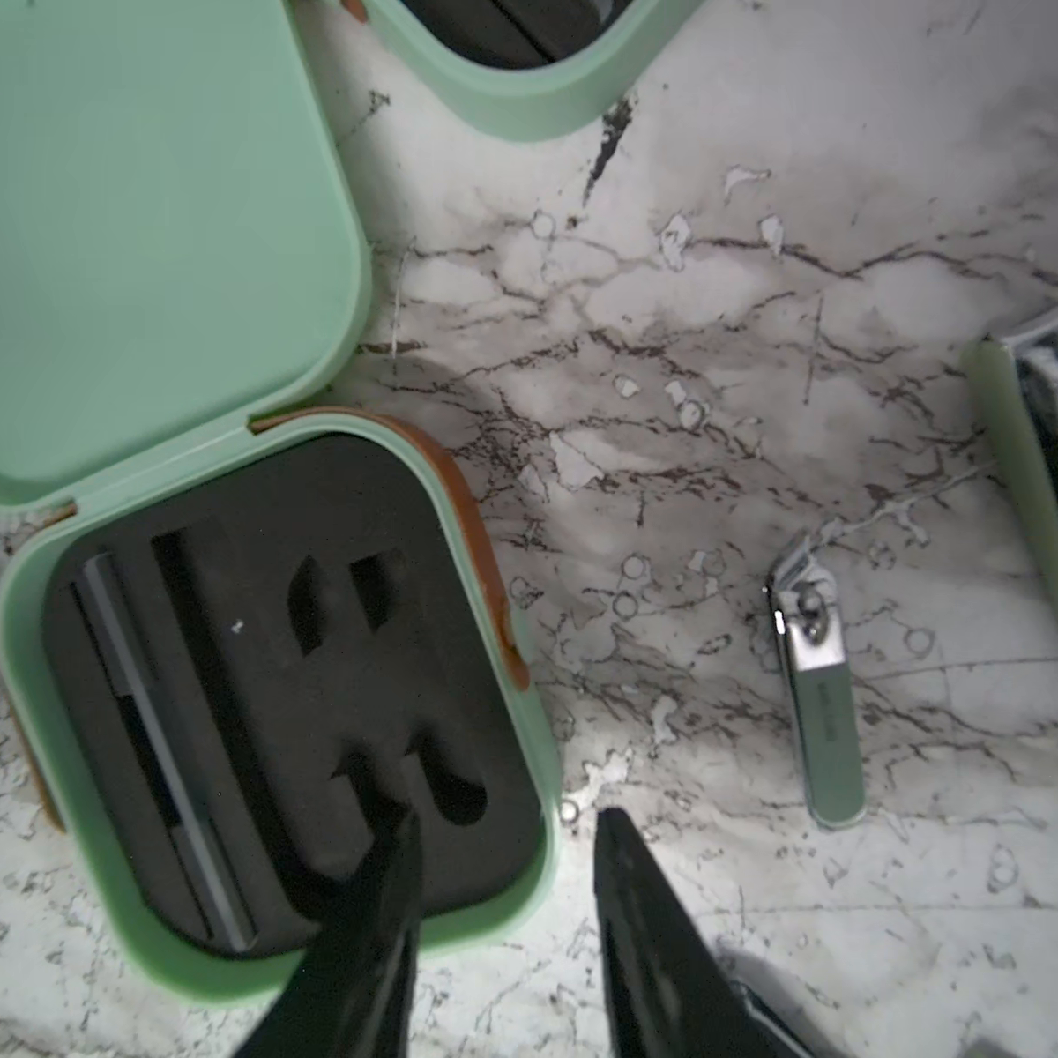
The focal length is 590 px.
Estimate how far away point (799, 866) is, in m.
0.132
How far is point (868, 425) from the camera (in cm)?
12.1
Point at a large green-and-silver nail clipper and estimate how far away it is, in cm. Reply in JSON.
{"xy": [1052, 376], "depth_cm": 10.5}
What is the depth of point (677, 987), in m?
0.061
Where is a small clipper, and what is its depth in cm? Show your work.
Position in the image: (799, 585)
Edge pixels: (791, 543), (847, 825)
Span in pixels = √((847 − 791)² + (825 − 543)²) = 288 px
Actual span ≈ 5.8 cm
Depth = focal length × actual span ÷ span in pixels = 590 × 5.8 ÷ 288 = 11.9 cm
